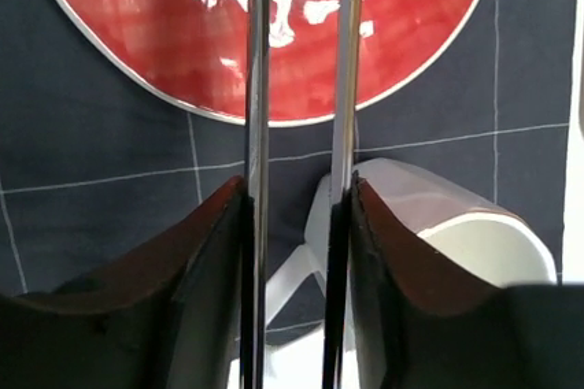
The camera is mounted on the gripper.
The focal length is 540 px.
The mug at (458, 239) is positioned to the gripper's right.
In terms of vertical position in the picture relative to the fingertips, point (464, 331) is further down.
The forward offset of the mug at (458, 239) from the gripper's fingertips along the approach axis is 1.0 inches.
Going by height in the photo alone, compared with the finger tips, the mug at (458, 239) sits lower.
